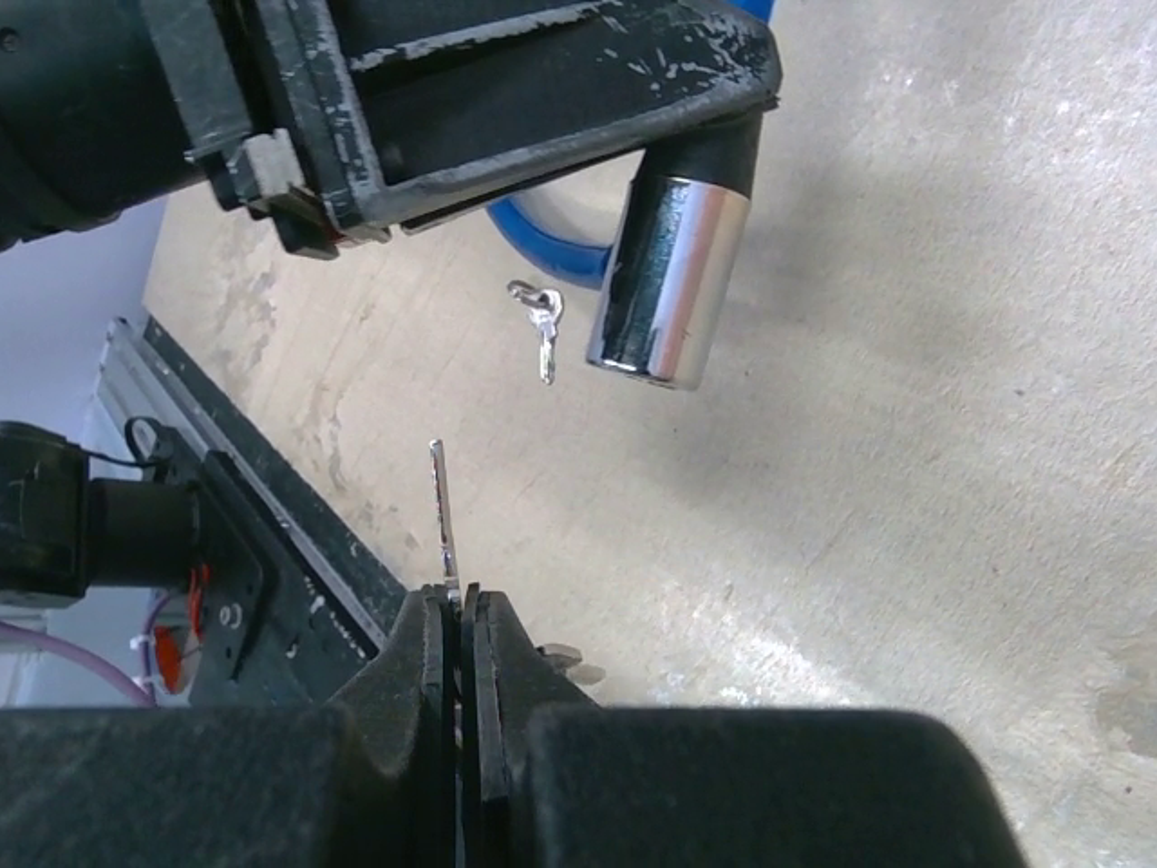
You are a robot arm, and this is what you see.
Pulled directly away from the camera, would the chrome cylinder at <686, 216> lead the way ahead of the tiny silvery metal key at <541, 299>?
no

If a second camera were placed far out along the first camera's view direction, facing back at it, which object would it see as closer, the tiny silvery metal key at <541, 299> or the chrome cylinder at <686, 216>?
the tiny silvery metal key

